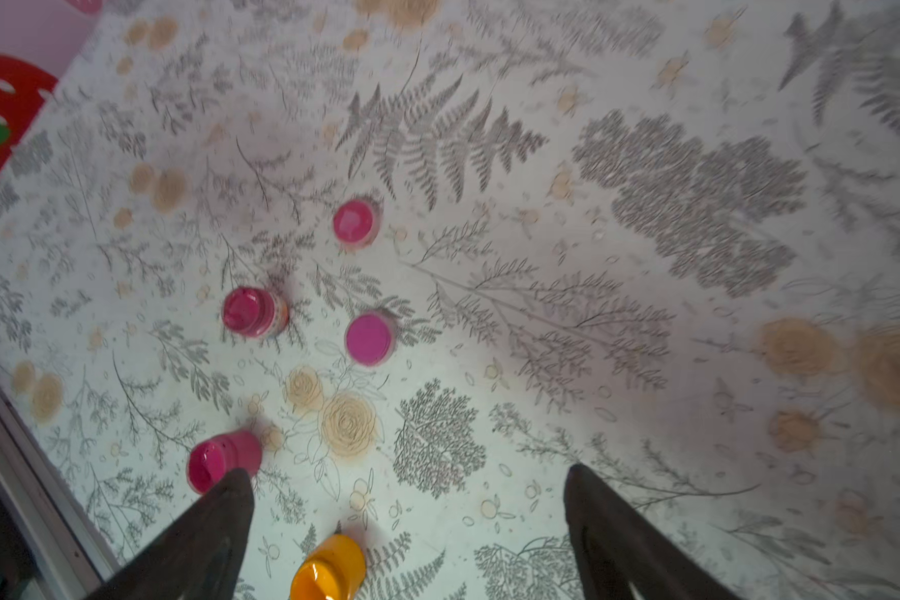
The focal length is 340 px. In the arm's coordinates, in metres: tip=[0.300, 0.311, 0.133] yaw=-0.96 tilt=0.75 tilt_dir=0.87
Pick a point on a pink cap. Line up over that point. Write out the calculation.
Pink cap: pixel (369, 339)
Spot straight below the gripper: (454, 437)
Gap right in the image ≈ -0.053 m
Gap up in the image ≈ 0.055 m
Image right, in the arm's axes = (cos(yaw), sin(yaw)) = (cos(-0.96), sin(-0.96)) = (0.574, -0.819)
Image up, in the arm's axes = (-sin(yaw), cos(yaw)) = (0.819, 0.574)
Move = gap right × image right + gap up × image up = -0.053 × (0.574, -0.819) + 0.055 × (0.819, 0.574) = (0.015, 0.075) m
Goal = tip + move = (0.300, 0.311) + (0.015, 0.075) = (0.315, 0.386) m
Length of the move = √(0.015² + 0.075²) = 0.076 m
Lined up before the move (within 0.02 m)? 0.076 ≥ 0.02, so no
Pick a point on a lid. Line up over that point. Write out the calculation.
Lid: pixel (356, 214)
Spot straight below the gripper: (454, 437)
Gap right in the image ≈ -0.065 m
Gap up in the image ≈ 0.138 m
Image right, in the arm's axes = (cos(yaw), sin(yaw)) = (cos(-0.96), sin(-0.96)) = (0.574, -0.819)
Image up, in the arm's axes = (-sin(yaw), cos(yaw)) = (0.819, 0.574)
Move = gap right × image right + gap up × image up = -0.065 × (0.574, -0.819) + 0.138 × (0.819, 0.574) = (0.076, 0.132) m
Goal = tip + move = (0.300, 0.311) + (0.076, 0.132) = (0.376, 0.443) m
Length of the move = √(0.076² + 0.132²) = 0.152 m
Lined up before the move (within 0.02 m)? 0.152 ≥ 0.02, so no
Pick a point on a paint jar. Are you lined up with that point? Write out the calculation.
Paint jar: pixel (328, 578)
Spot straight below the gripper: (454, 437)
Gap right in the image ≈ -0.065 m
Gap up in the image ≈ -0.065 m
Image right, in the arm's axes = (cos(yaw), sin(yaw)) = (cos(-0.96), sin(-0.96)) = (0.574, -0.819)
Image up, in the arm's axes = (-sin(yaw), cos(yaw)) = (0.819, 0.574)
Move = gap right × image right + gap up × image up = -0.065 × (0.574, -0.819) + (-0.065) × (0.819, 0.574) = (-0.091, 0.016) m
Goal = tip + move = (0.300, 0.311) + (-0.091, 0.016) = (0.209, 0.327) m
Length of the move = √((-0.091)² + 0.016²) = 0.092 m
Lined up (within 0.02 m)? 0.092 ≥ 0.02, so no
